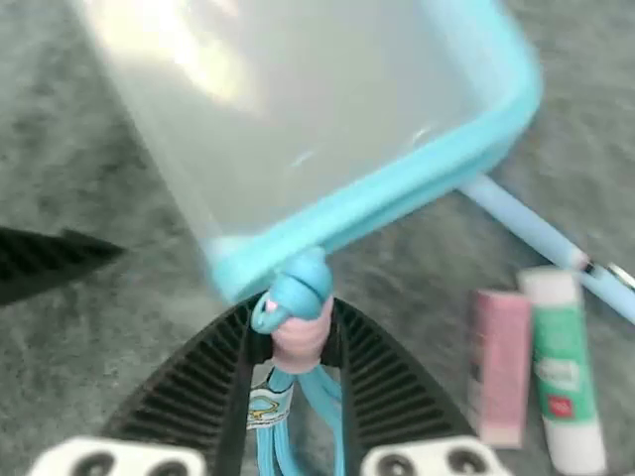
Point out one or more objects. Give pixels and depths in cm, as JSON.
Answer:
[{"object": "pink eraser", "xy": [497, 365], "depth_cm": 17.0}, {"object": "glue stick", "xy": [566, 373], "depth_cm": 17.1}]

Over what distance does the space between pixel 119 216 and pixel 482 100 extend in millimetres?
150

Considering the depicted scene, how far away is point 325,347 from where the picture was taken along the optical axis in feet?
0.406

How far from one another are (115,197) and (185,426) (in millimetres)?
115

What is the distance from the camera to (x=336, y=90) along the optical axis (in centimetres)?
17.8

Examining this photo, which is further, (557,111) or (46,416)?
(557,111)

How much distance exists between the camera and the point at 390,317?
181 millimetres

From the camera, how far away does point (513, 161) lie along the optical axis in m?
0.186

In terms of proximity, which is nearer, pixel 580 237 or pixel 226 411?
pixel 226 411

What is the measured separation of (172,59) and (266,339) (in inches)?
4.65

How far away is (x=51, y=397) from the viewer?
0.550 ft

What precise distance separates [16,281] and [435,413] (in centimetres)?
8.3

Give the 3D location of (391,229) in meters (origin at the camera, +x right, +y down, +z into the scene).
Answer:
(0.026, -0.004, 0.181)

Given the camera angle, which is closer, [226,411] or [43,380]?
[226,411]

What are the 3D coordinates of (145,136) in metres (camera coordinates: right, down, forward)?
(-0.069, -0.039, 0.171)

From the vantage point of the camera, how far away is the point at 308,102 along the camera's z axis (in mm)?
177

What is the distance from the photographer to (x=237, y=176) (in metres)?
0.175

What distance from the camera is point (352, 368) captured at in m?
0.101
